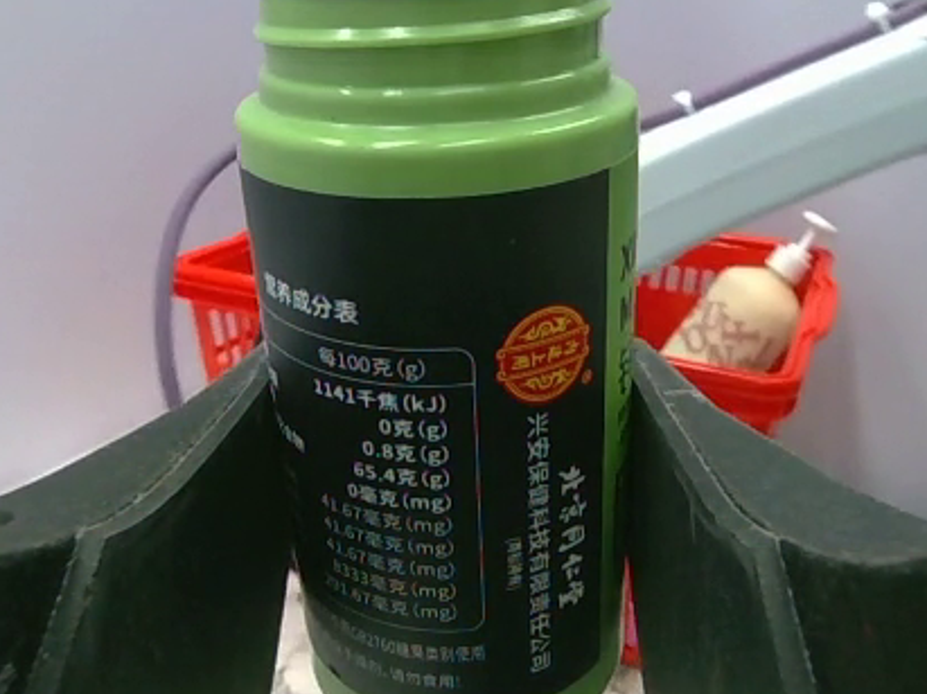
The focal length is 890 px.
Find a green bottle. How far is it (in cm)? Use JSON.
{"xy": [440, 122], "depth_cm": 9.0}
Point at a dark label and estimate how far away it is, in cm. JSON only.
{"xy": [436, 330], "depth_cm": 9.5}
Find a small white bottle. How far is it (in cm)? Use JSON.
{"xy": [743, 325], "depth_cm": 69.2}
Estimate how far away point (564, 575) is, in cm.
11.2
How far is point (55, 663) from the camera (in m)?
0.06
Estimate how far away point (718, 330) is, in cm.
69.9
